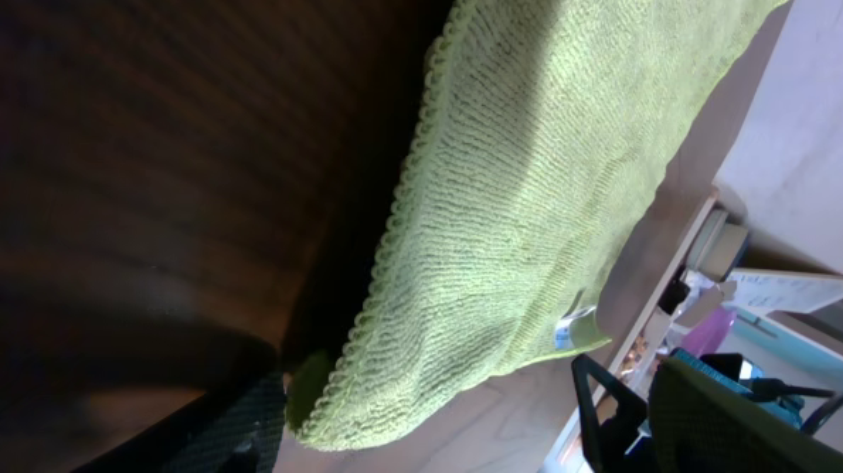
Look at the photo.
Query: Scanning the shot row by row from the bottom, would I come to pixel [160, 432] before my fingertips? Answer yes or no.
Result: yes
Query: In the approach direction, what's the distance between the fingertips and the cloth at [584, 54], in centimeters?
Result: 7.4
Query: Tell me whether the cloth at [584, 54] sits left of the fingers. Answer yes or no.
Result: no
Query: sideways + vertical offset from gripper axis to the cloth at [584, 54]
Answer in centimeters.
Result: right: 3.8; up: 5.6
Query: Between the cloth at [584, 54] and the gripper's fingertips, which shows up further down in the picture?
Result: the gripper's fingertips
